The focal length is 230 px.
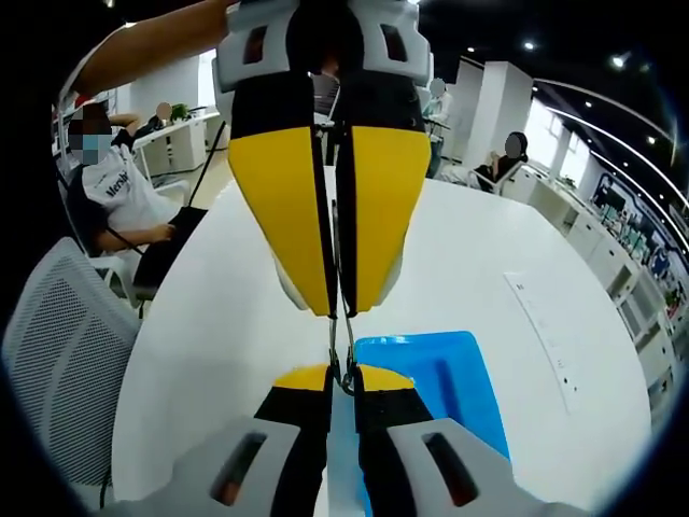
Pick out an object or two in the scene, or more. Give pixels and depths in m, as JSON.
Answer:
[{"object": "container", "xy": [441, 377], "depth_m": 0.206}]

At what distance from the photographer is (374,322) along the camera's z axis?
0.841ft

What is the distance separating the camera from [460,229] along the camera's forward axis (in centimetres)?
45.1

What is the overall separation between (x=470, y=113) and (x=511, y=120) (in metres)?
0.92

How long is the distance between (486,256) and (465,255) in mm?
55

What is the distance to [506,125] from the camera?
266.1 cm

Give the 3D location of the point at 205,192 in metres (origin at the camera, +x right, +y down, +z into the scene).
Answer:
(-1.542, -0.771, 2.038)

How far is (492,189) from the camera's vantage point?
1.63 m

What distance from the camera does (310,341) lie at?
0.749 ft

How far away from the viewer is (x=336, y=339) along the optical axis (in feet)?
0.77

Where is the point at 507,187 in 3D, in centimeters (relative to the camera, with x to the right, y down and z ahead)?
(239.8, -112.6, 264.7)

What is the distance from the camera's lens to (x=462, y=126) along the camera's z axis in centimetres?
346.7

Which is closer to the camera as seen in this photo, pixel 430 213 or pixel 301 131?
pixel 301 131

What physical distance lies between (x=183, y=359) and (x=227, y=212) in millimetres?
299

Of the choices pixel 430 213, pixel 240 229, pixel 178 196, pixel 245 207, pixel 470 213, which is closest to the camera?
pixel 240 229

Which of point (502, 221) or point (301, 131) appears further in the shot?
point (502, 221)

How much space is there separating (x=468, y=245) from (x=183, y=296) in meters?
0.50

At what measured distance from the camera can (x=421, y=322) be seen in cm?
26.3
